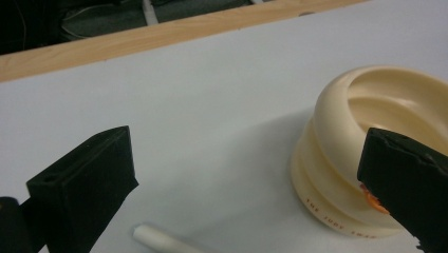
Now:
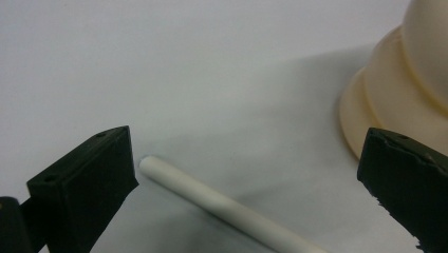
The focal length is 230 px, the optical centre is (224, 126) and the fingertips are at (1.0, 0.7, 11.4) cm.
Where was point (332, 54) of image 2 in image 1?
[283, 118]
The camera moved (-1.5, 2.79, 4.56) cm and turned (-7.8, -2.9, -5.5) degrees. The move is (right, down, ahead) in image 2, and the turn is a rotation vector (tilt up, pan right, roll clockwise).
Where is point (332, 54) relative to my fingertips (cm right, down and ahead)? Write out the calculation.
Same point in image 1: (283, 118)
Lens distortion: small
Without the rotation = (283, 118) rotated by (7.8, 2.9, 5.5) degrees = (298, 92)
Disparity in y = 92 − 54 = 38 px
Pixels from centre = 92 − 126 = -34 px
Depth = (focal length × move down − pixels from centre × move ahead) / disparity = (230 × 2.79 − (-34) × 4.56) / 38 = (641.7 − (-155.04)) / 38 = 796.74 / 38 = 21.0 cm
Right of the camera = (x − centre x) × depth / focal length = (332 − 224) × 21.0 / 230 = 9.9 cm
Down from the camera = (y − centre y) × depth / focal length = (54 − 126) × 21.0 / 230 = -6.6 cm
From the fingertips = (right, down, depth) − fingertips = (9.9, -6.6, 21.0) − (1.0, 0.7, 11.4) = (8.9, -7.3, 9.6) cm
Is that point where the fingertips would close? no
